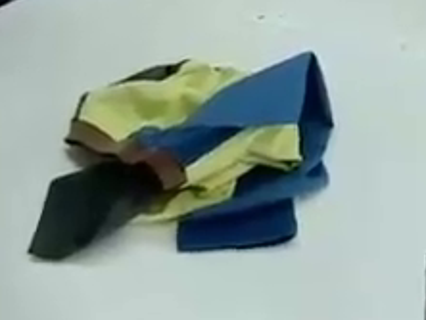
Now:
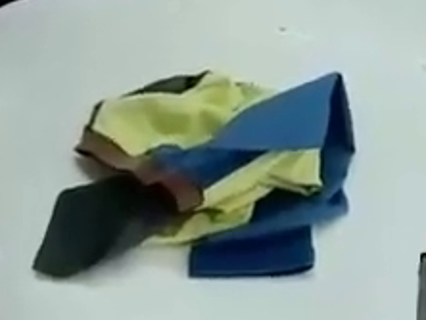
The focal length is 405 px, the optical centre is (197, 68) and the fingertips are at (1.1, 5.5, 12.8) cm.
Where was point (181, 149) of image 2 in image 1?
[161, 129]
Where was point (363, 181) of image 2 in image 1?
[343, 155]
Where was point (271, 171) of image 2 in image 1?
[251, 148]
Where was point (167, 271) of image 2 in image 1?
[156, 247]
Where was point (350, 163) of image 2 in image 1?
[328, 138]
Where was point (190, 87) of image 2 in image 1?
[171, 74]
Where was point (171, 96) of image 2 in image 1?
[153, 83]
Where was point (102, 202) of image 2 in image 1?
[91, 186]
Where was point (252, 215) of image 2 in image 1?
[234, 191]
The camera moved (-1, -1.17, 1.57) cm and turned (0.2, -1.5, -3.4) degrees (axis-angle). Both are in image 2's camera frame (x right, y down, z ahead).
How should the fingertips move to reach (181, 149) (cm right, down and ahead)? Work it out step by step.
Same point in image 1: (161, 129)
Lens distortion: small
Corrected for the turn = (161, 129) rotated by (-0.2, 1.5, 3.4) degrees = (168, 128)
Disparity in y = 128 - 149 = -21 px
Pixels from centre = 128 - 68 = 60 px
Depth = (focal length · move down - pixels from centre · move ahead) / disparity = (405 · (-1.17) - 60 · 1.57) / (-21) = (-473.85 - 94.2) / (-21) = -568.05 / (-21) = 27.0 cm
Right of the camera = (x - centre x) · depth / focal length = (181 - 197) · 27.0 / 405 = -1.1 cm
Down from the camera = (y - centre y) · depth / focal length = (149 - 68) · 27.0 / 405 = 5.4 cm
Offset = (right, down, depth) - fingertips = (-1.1, 5.4, 27.0) - (1.1, 5.5, 12.8) = (-2.2, -0.1, 14.2) cm
Would the fingertips close on that exact spot? no
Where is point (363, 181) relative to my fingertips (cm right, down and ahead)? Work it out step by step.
Same point in image 1: (343, 155)
Lens distortion: too large to triangulate
Depth by eye ≈ 33.3 cm
Right of the camera ≈ 14.9 cm
Down from the camera ≈ 10.1 cm
Offset = (right, down, depth) - fingertips = (14.9, 10.1, 33.3) - (1.1, 5.5, 12.8) = (13.8, 4.6, 20.5) cm
Would the fingertips close on that exact spot? no
